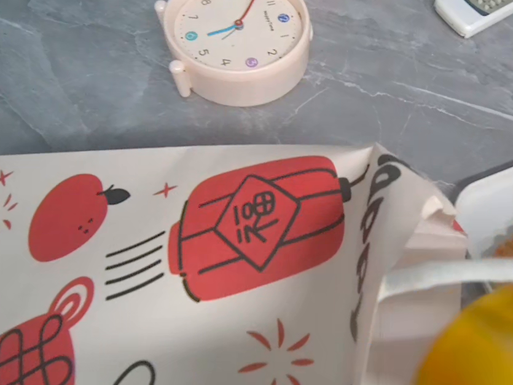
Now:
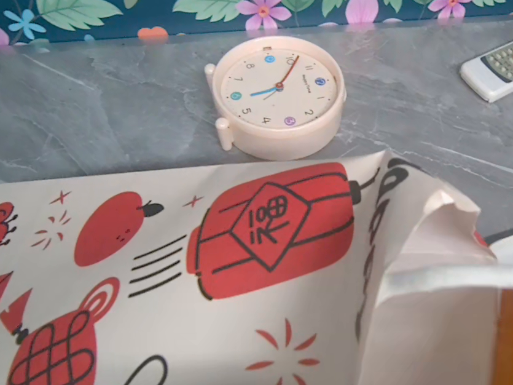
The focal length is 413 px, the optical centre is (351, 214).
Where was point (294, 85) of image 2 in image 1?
[255, 22]
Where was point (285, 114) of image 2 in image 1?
[247, 54]
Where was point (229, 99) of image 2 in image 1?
[184, 39]
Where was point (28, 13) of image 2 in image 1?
out of view
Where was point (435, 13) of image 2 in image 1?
out of view
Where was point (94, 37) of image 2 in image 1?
out of view
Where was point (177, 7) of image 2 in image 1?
out of view
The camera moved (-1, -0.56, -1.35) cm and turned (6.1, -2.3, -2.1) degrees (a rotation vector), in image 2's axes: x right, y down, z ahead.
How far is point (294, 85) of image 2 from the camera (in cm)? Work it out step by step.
Match in image 1: (255, 22)
Lens distortion: small, but non-square pixels can throw off triangulation
Estimated depth ≈ 39.4 cm
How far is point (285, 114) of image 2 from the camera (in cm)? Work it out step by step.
Match in image 1: (247, 54)
Lens distortion: small, but non-square pixels can throw off triangulation
Estimated depth ≈ 37.6 cm
